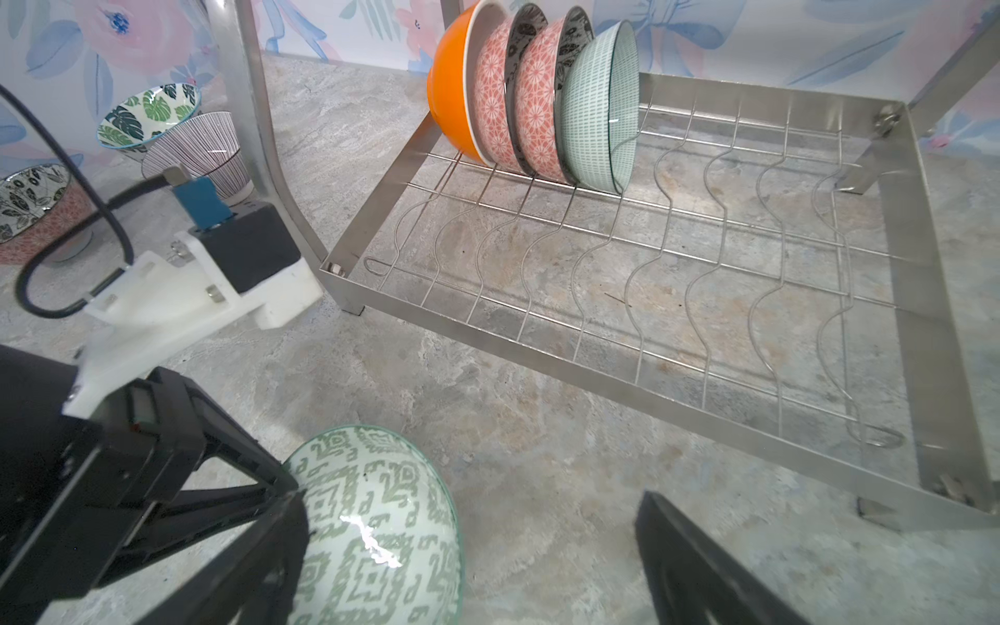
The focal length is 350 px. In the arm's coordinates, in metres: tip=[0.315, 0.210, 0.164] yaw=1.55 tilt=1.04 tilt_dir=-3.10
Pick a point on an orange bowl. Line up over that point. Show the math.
Orange bowl: at (453, 70)
Where the gripper would land: (495, 534)
Error right in the picture ≈ -0.014 m
Error up in the picture ≈ 0.277 m
Picture right, in the arm's axes = (cos(yaw), sin(yaw)) = (cos(1.55), sin(1.55)) = (0.021, 1.000)
Picture up, in the arm's axes = (-sin(yaw), cos(yaw)) = (-1.000, 0.021)
Move = error right × picture right + error up × picture up = -0.014 × (0.021, 1.000) + 0.277 × (-1.000, 0.021) = (-0.277, -0.008) m
New position = tip + move = (0.315, 0.210) + (-0.277, -0.008) = (0.038, 0.202) m
Distance to move = √((-0.277)² + (-0.008)²) = 0.277 m
Lined up before the move (within 0.02 m)? 0.277 ≥ 0.02, so no
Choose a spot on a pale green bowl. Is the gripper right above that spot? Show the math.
Pale green bowl: at (599, 133)
Where the gripper would land: (495, 534)
Error right in the picture ≈ 0.085 m
Error up in the picture ≈ 0.218 m
Picture right, in the arm's axes = (cos(yaw), sin(yaw)) = (cos(1.55), sin(1.55)) = (0.021, 1.000)
Picture up, in the arm's axes = (-sin(yaw), cos(yaw)) = (-1.000, 0.021)
Move = error right × picture right + error up × picture up = 0.085 × (0.021, 1.000) + 0.218 × (-1.000, 0.021) = (-0.216, 0.090) m
New position = tip + move = (0.315, 0.210) + (-0.216, 0.090) = (0.099, 0.300) m
Distance to move = √((-0.216)² + 0.090²) = 0.234 m
Lined up (within 0.02 m)? 0.234 ≥ 0.02, so no
